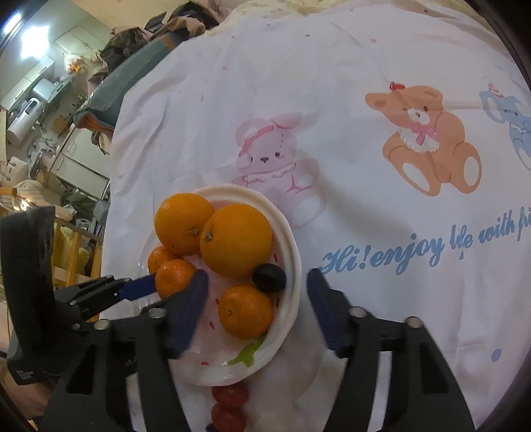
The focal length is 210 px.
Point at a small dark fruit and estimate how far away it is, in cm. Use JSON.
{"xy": [269, 277], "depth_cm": 14.2}
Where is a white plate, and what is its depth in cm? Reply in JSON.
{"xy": [292, 253], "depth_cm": 14.7}
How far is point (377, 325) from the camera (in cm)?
6.5
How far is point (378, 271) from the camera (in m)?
0.119
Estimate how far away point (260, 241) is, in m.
0.151
